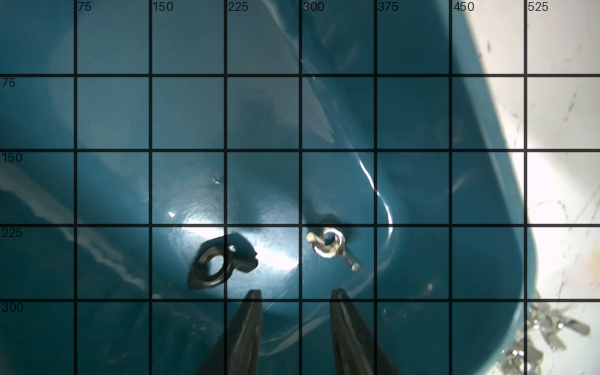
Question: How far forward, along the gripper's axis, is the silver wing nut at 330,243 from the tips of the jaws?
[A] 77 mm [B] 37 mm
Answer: B

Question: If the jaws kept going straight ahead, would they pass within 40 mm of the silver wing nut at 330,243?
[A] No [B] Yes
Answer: B

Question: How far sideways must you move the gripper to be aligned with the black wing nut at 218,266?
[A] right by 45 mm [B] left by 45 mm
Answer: B

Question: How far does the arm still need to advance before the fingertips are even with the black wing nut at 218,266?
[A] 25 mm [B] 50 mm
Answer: A

